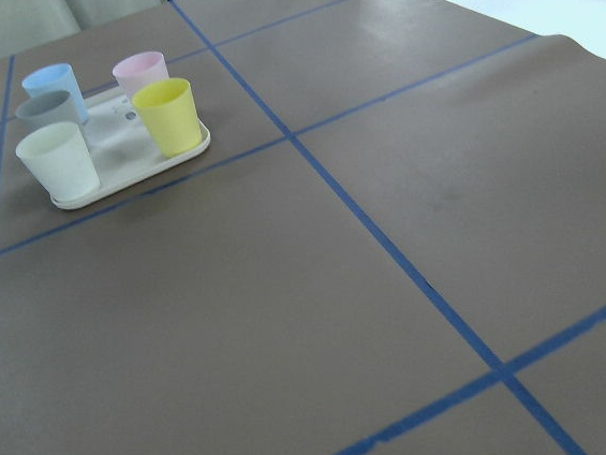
how far is the spot at pixel (590, 112) from the spot at pixel (352, 49) in real life
Tell me briefly.

Around 38.0 cm, point to point.

Which is at less depth: the spot at pixel (590, 112) or the spot at pixel (194, 2)? Tell me briefly.

The spot at pixel (590, 112).

Determine whether the spot at pixel (13, 64) or the spot at pixel (352, 49) is closer to the camera. Tell me briefly.

The spot at pixel (352, 49) is closest.

